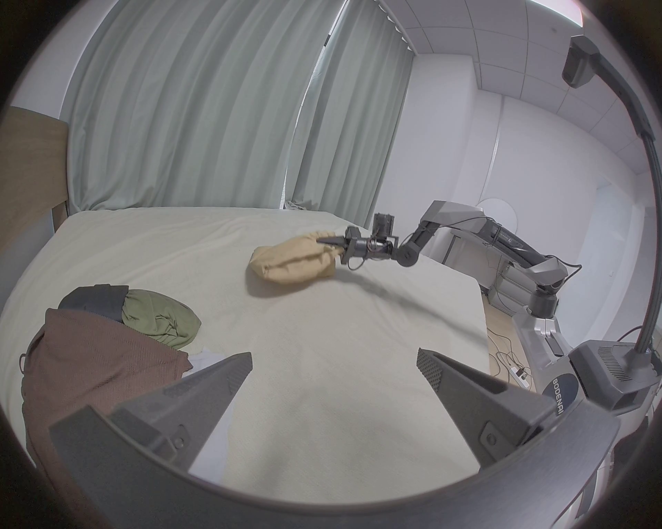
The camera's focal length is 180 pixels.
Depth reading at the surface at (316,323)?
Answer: 346 mm
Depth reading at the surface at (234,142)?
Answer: 891 mm
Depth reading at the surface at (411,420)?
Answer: 193 mm
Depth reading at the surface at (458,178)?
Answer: 1996 mm
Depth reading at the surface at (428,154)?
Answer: 1810 mm
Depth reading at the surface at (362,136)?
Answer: 1563 mm
